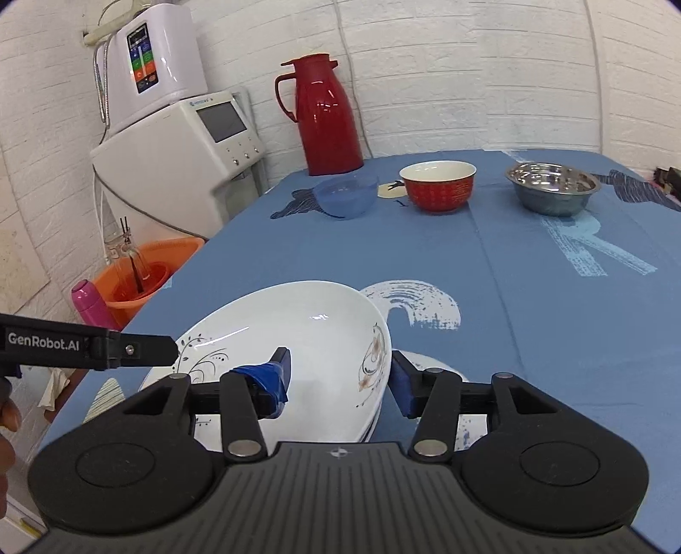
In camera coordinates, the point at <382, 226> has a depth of 41.4 cm.
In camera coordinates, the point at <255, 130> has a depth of 79.7 cm.
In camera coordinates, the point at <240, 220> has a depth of 56.7 cm.
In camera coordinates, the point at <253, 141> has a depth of 76.3 cm.
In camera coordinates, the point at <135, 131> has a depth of 60.1 cm.
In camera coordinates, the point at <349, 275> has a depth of 33.2 cm.
